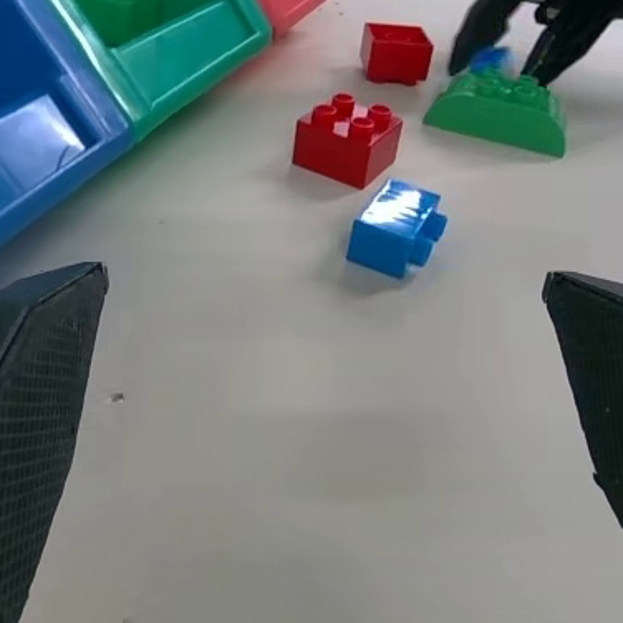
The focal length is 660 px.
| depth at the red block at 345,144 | 9.4 in |
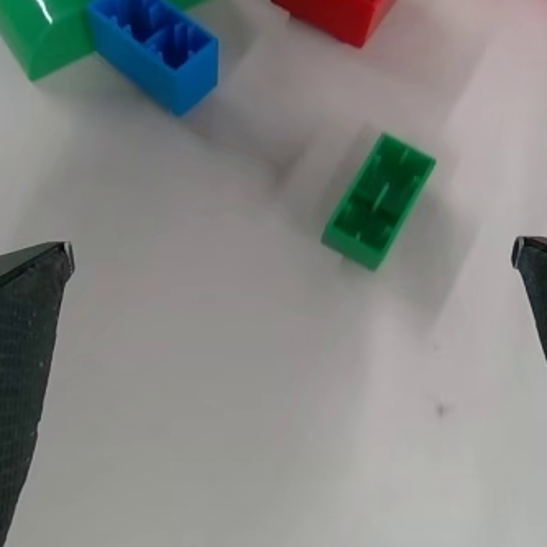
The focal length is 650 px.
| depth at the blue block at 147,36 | 6.8 in |
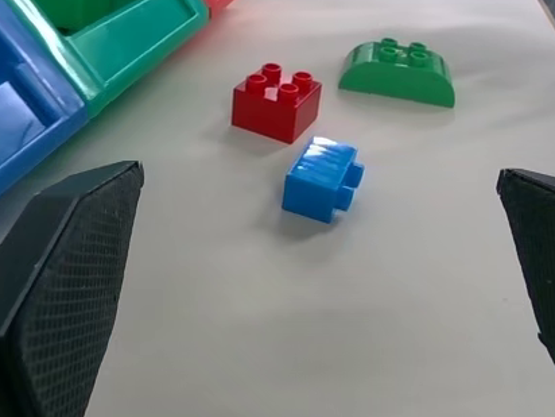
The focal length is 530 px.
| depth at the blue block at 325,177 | 7.4 in |
